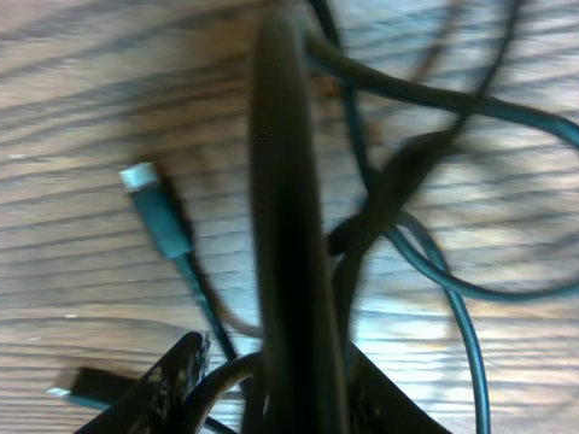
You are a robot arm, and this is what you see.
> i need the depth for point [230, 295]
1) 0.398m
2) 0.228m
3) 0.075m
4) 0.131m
4) 0.131m
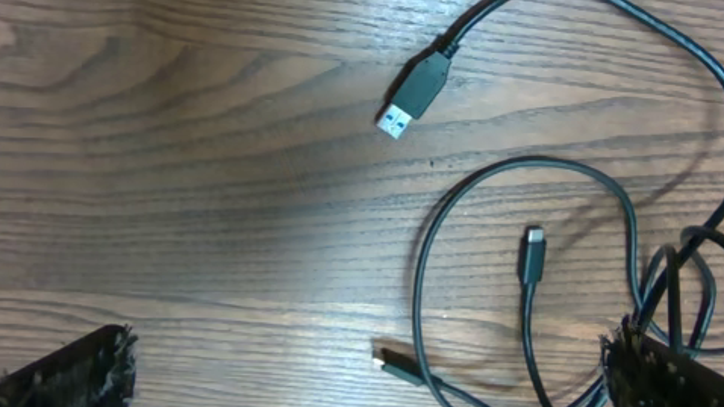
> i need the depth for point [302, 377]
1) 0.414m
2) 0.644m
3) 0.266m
3) 0.266m
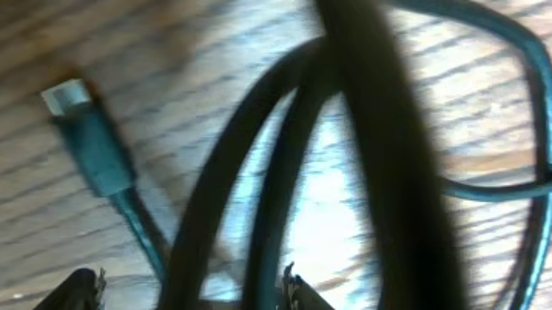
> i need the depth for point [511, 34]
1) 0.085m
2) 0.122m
2) 0.122m
